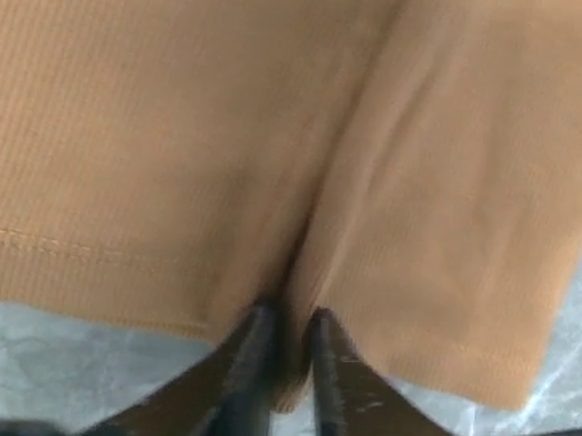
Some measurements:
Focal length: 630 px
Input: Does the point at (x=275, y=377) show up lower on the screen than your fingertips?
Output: Yes.
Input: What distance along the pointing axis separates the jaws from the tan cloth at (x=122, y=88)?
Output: 2.3 cm or so.
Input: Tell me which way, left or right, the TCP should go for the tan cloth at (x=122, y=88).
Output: Easy: left.
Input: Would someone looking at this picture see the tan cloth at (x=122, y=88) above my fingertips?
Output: Yes.
